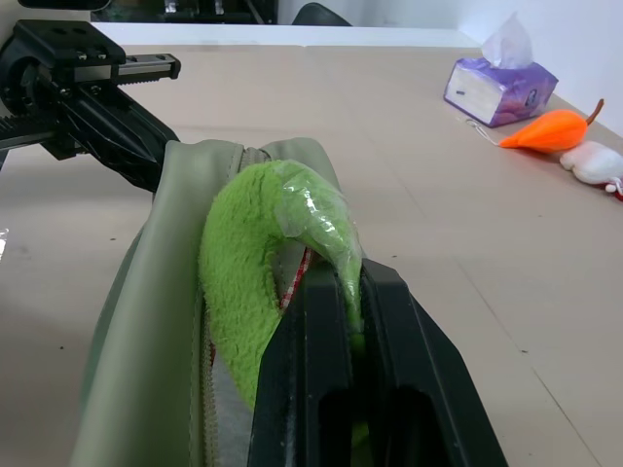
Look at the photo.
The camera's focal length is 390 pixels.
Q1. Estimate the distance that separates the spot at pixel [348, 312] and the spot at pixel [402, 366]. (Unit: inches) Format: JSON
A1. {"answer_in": 0.8}

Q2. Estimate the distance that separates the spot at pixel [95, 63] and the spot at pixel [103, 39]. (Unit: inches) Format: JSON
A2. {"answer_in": 0.7}

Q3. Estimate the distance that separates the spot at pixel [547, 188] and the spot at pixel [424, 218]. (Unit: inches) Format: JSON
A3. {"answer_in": 6.8}

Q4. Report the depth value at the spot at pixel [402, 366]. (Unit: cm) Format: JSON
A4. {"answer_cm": 6.0}

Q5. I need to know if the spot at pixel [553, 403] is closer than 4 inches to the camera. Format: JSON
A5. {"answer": false}

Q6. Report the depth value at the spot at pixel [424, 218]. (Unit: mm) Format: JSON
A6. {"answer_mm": 372}

